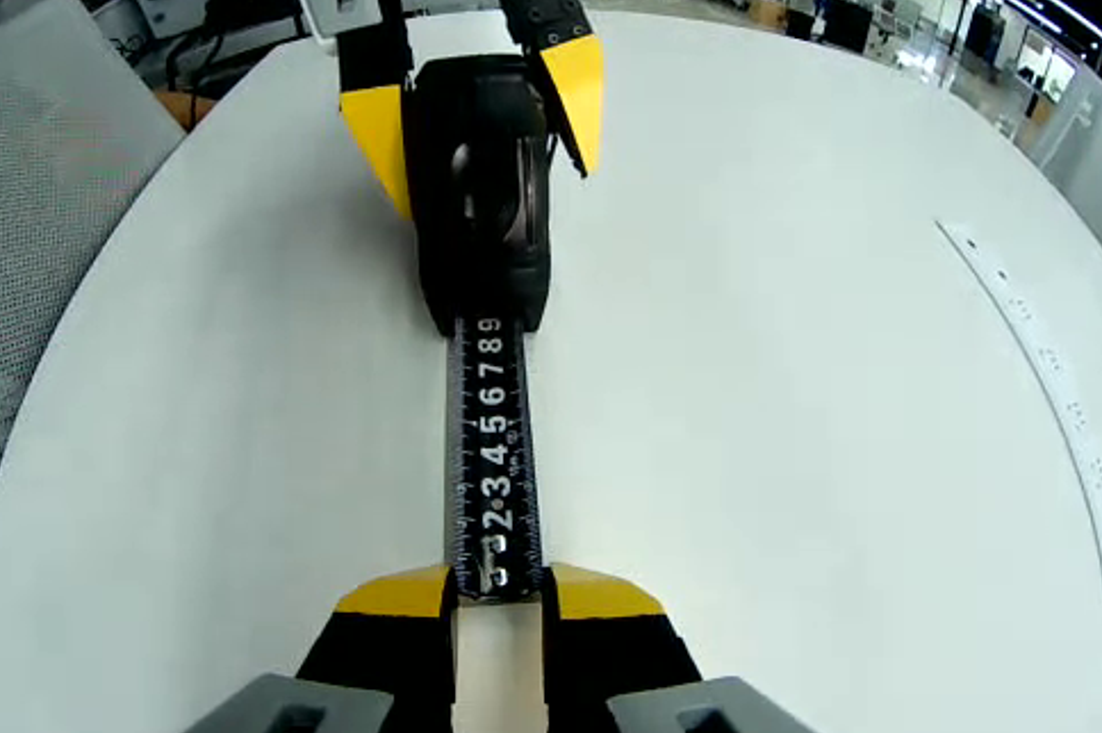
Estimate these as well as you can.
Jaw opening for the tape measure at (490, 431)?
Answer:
1 in.
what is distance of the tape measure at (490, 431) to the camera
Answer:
5 in.
